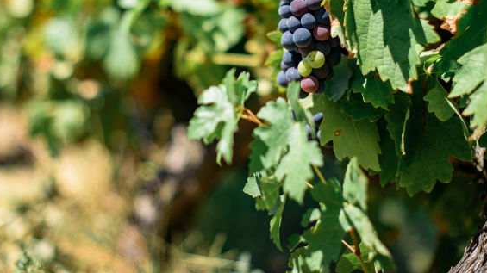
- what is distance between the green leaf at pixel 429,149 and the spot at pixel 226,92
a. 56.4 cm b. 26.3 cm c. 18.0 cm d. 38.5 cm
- c. 18.0 cm
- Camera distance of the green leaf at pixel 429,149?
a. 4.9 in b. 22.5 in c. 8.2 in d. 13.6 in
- b. 22.5 in
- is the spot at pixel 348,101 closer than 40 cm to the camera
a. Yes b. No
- b. No
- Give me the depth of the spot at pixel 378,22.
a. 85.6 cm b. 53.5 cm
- b. 53.5 cm
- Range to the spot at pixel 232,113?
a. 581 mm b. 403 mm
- a. 581 mm
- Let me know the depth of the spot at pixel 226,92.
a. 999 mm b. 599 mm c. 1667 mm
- b. 599 mm
